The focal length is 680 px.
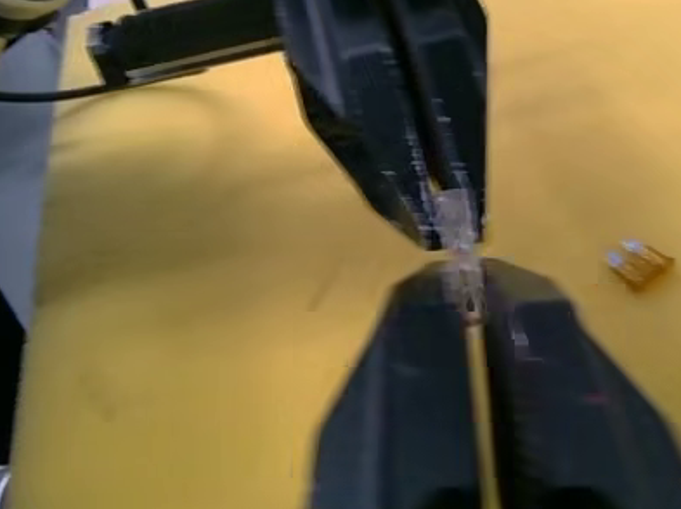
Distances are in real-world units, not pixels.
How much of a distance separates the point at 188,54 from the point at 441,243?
0.252 ft

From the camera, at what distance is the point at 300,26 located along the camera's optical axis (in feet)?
0.39

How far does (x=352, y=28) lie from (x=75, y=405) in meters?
0.20

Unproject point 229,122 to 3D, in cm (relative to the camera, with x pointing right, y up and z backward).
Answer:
(-5.5, 6.6, -34.5)

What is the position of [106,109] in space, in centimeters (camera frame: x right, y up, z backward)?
(-12.6, 7.8, -38.0)

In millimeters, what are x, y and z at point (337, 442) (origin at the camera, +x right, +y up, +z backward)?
(0, -18, -67)

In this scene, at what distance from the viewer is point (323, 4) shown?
0.12 metres

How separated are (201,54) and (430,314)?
0.09 m

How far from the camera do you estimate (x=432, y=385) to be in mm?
68

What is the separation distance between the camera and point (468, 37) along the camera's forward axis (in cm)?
11.1

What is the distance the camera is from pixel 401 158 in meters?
0.10

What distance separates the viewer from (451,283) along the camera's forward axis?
87 mm

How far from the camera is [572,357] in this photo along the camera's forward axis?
0.07 m

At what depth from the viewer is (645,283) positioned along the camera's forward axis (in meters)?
0.23

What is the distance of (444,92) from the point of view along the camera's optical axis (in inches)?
4.10
